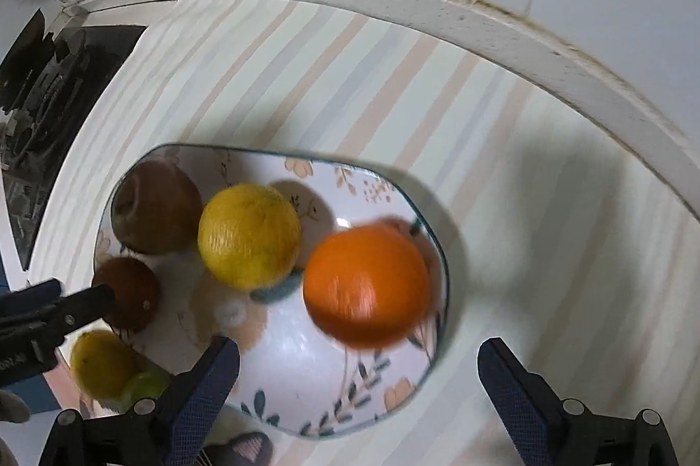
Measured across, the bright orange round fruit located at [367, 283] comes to 6.0 centimeters.
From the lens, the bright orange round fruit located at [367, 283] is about 13.2 centimeters away.
